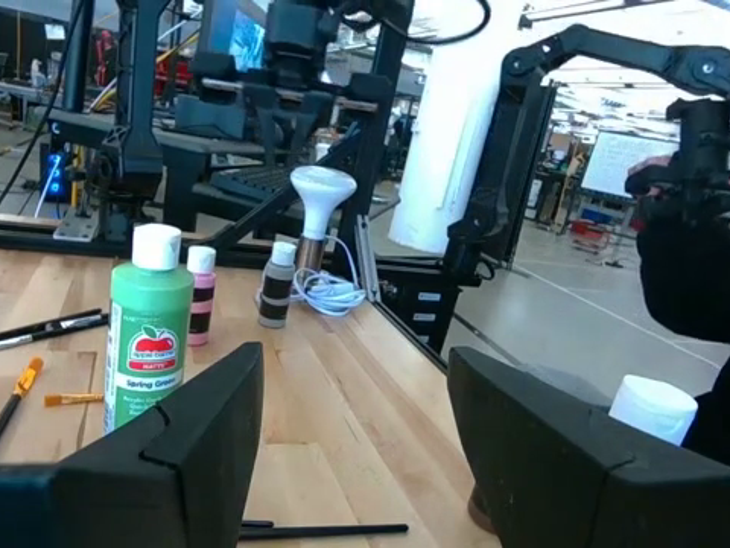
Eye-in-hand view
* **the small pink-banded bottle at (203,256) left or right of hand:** left
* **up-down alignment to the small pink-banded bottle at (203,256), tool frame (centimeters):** down by 9.4
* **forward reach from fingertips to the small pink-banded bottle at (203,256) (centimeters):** 38.1
